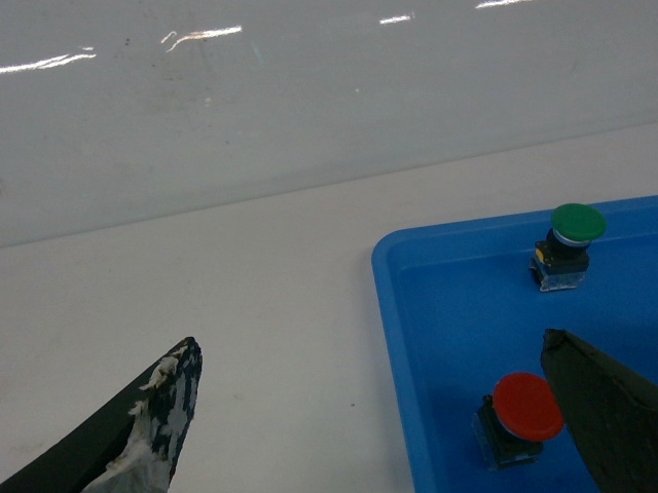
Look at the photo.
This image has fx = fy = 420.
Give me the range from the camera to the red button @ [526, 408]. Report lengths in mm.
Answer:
225mm.
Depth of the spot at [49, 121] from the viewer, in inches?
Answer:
16.9in.
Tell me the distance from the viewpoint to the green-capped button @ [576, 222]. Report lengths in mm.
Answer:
311mm.
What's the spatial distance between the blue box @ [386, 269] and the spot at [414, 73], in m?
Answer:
0.241m.
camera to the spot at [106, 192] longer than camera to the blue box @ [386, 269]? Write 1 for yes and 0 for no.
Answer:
1
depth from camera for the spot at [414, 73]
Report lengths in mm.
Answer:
457mm.
